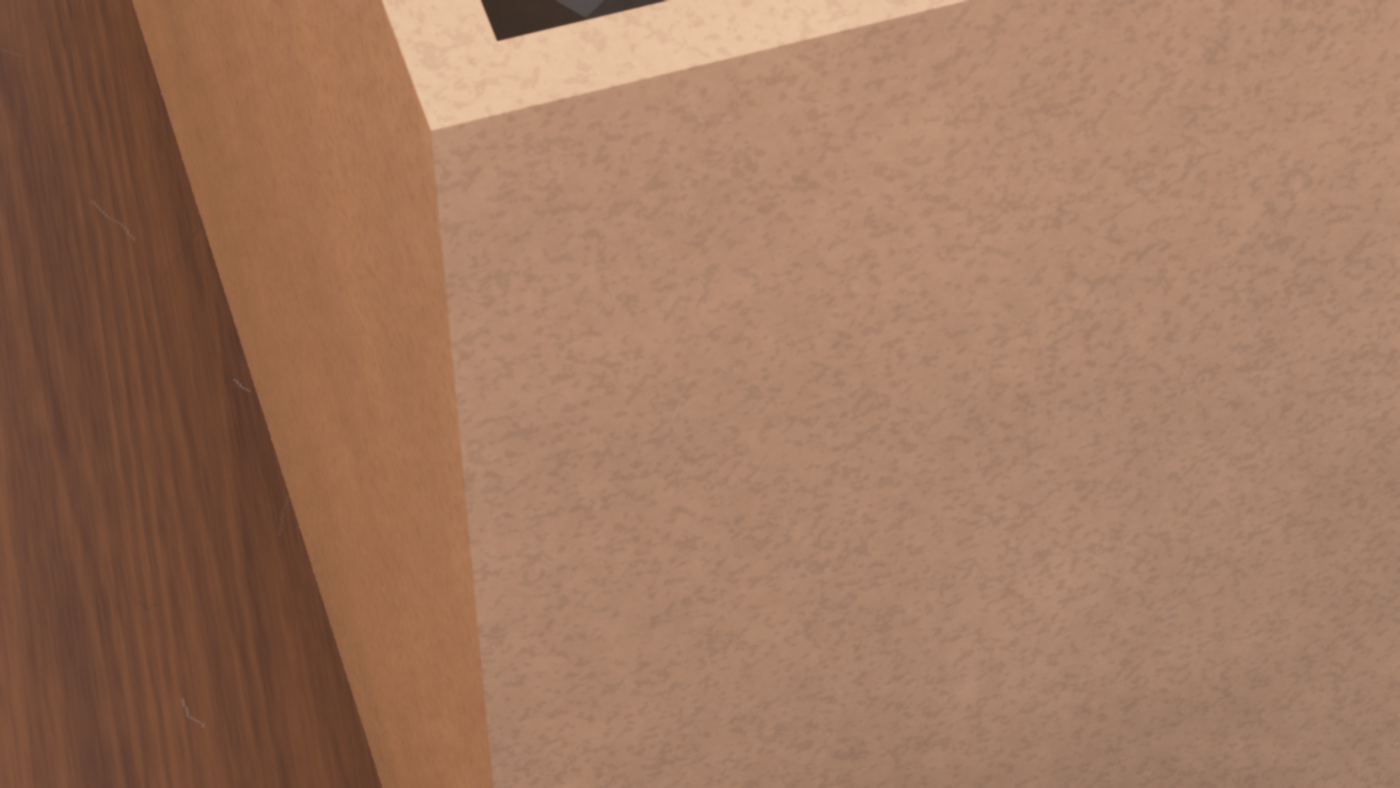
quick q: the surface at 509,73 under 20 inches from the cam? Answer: yes
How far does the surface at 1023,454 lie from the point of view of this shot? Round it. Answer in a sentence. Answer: The scene depth at the surface at 1023,454 is 14 inches.
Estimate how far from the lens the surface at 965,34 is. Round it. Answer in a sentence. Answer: Looking through the camera, the surface at 965,34 is about 12 inches away.
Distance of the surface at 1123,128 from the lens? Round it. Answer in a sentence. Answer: Along the camera's viewing axis, the surface at 1123,128 is 13 inches out.
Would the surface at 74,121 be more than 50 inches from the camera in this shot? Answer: no
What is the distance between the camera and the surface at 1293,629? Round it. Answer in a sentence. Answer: The surface at 1293,629 appears at a camera distance of 16 inches.
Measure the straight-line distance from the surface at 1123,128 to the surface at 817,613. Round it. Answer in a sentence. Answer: The vector from the surface at 1123,128 to the surface at 817,613 has a length of 3 inches.
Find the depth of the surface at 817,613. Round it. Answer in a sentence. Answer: The camera is separated from the surface at 817,613 by 14 inches.
